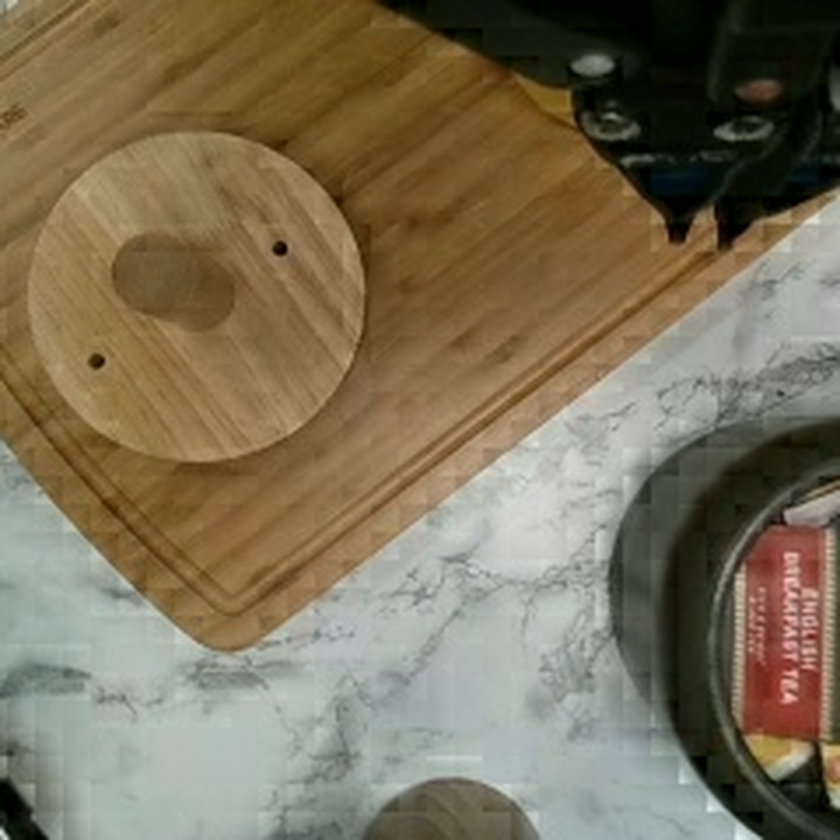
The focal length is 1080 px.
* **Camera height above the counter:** 0.514 m
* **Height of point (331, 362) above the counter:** 0.044 m
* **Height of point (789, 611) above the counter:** 0.131 m
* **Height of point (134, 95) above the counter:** 0.021 m
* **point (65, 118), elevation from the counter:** 0.020 m
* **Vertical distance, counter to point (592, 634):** 0.000 m
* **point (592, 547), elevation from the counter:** 0.000 m
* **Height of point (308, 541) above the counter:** 0.019 m
